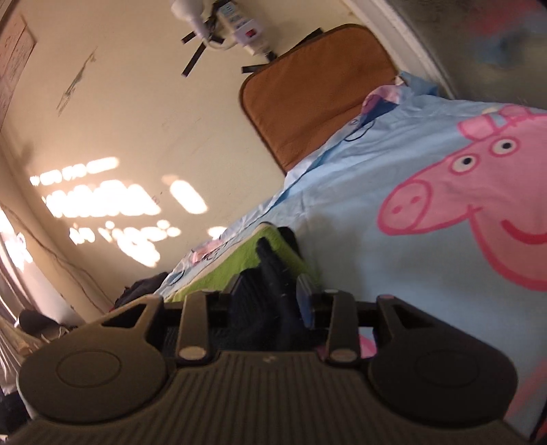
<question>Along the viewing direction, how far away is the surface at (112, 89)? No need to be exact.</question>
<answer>Looks like 55 cm.</answer>
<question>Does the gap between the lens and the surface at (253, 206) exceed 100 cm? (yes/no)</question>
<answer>No</answer>
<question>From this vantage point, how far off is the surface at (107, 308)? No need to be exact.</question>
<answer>About 85 cm from the camera.</answer>
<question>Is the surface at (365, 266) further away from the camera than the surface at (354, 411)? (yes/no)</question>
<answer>Yes</answer>
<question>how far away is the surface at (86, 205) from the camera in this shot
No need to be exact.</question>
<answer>71 cm from the camera.</answer>
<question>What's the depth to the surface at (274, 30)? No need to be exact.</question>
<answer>48 cm or so.</answer>
